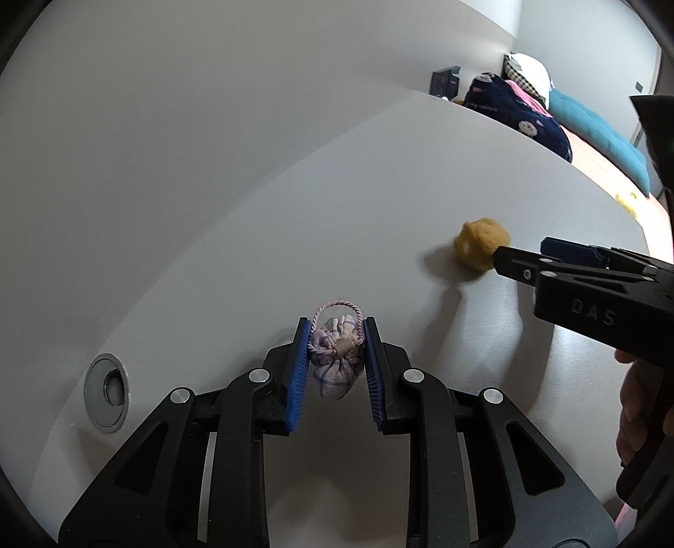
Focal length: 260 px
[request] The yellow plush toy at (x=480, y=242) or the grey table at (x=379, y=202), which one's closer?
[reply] The yellow plush toy is the nearer one.
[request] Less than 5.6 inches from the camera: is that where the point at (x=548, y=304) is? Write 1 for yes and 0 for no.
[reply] 1
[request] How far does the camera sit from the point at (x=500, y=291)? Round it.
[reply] The point at (x=500, y=291) sits about 6 inches away.
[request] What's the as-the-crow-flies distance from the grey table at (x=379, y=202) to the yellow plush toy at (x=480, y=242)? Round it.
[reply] Close to 4 inches.
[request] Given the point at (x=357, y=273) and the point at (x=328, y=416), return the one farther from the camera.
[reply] The point at (x=357, y=273) is the more distant one.
